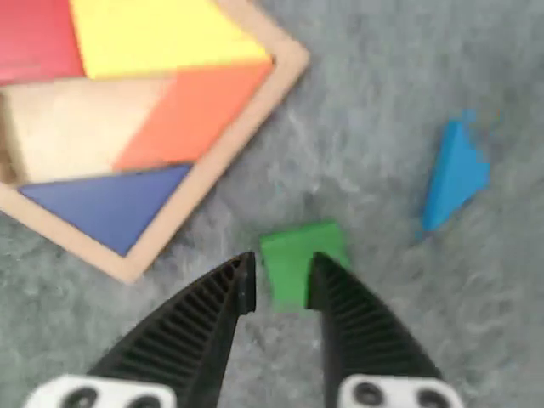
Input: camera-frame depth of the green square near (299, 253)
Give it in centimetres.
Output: The green square near (299, 253) sits about 16.7 cm away.
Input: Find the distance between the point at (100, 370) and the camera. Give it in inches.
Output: About 3.1 in.
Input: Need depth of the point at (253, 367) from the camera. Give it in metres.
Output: Approximately 0.189 m.
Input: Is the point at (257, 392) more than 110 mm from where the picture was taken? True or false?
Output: true
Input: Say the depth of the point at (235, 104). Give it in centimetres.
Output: The point at (235, 104) sits about 14.9 cm away.
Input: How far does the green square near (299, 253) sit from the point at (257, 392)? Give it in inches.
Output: My estimate is 3.1 in.
